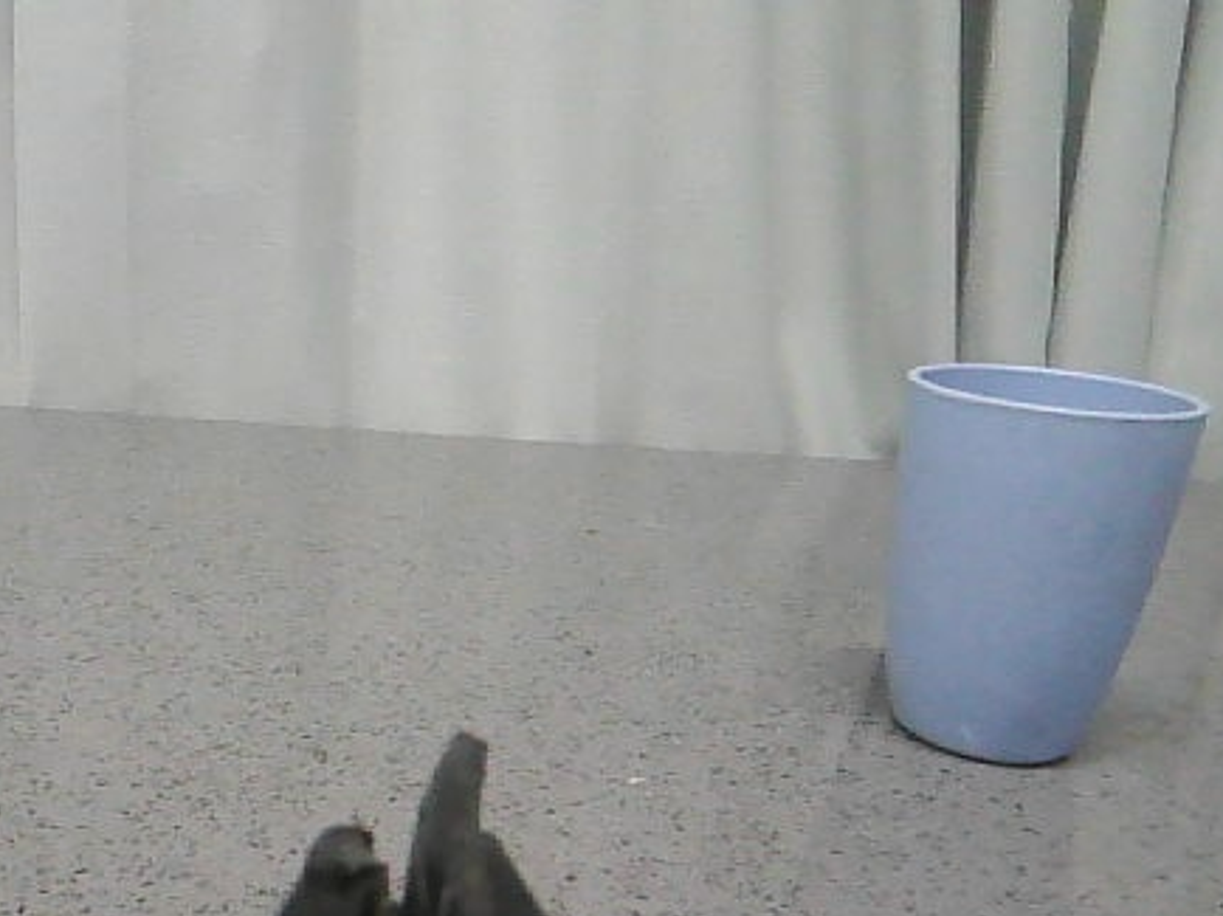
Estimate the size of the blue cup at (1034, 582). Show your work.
Actual size ~ 12.2 cm
Opposite edges: (1012, 764), (1061, 369)
Size in the image = sqrt((1061 - 1012)**2 + (764 - 369)**2) = 398 px
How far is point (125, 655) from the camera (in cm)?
44.8
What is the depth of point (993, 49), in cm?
71.3
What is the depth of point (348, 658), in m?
0.46
